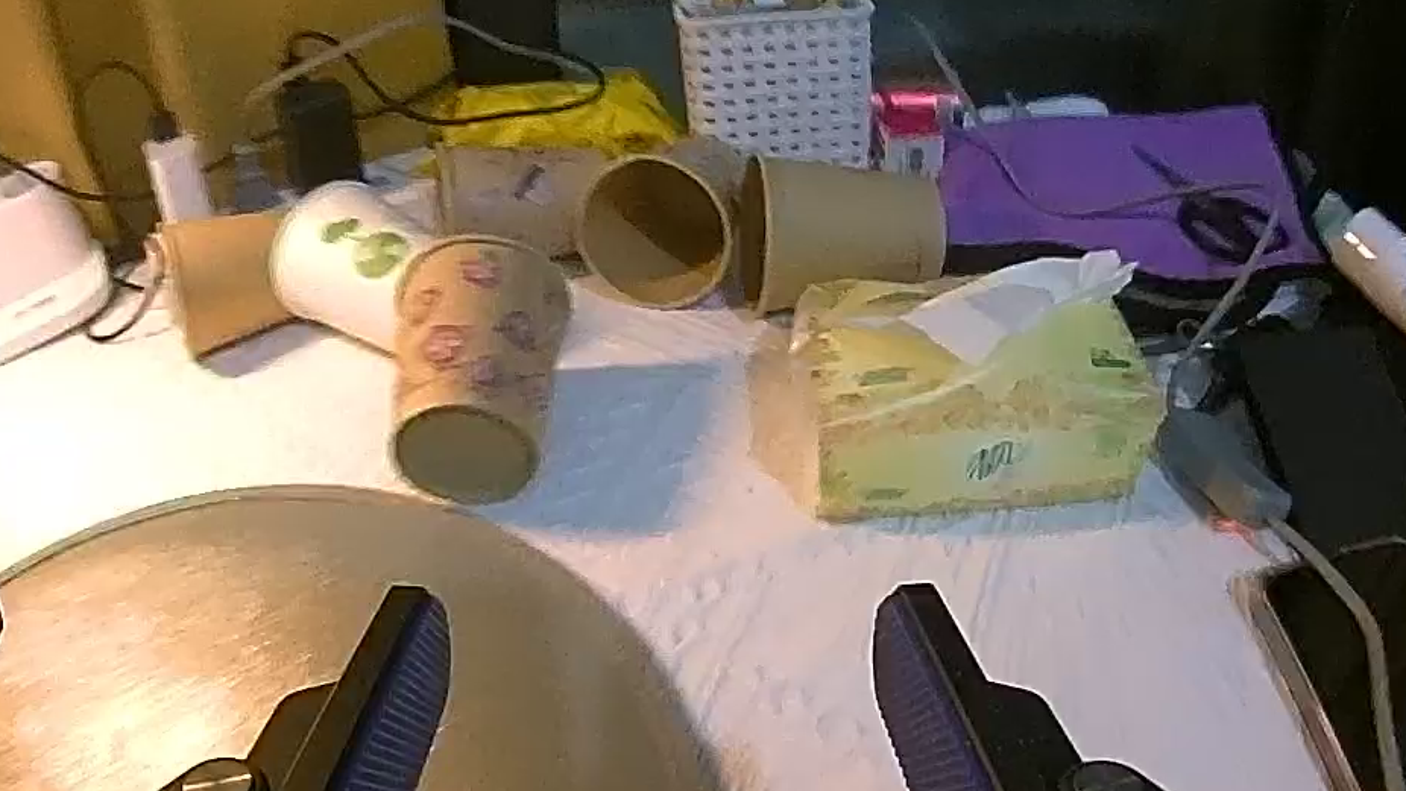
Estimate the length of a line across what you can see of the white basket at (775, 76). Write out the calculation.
True size ≈ 9.5 cm
Edge pixels: (684, 85), (869, 85)
Apparent size = 869 − 684 = 185 px
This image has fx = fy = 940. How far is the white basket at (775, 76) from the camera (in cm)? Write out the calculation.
Distance = focal length × true size ÷ apparent size = 940 × 9.5 ÷ 185 = 48.3 cm
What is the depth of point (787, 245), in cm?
38.0
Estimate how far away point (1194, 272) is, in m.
0.375
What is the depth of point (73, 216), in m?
0.477
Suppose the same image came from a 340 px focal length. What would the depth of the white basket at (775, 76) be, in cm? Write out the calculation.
Distance = focal length × true size ÷ apparent size = 340 × 9.5 ÷ 185 = 17.5 cm
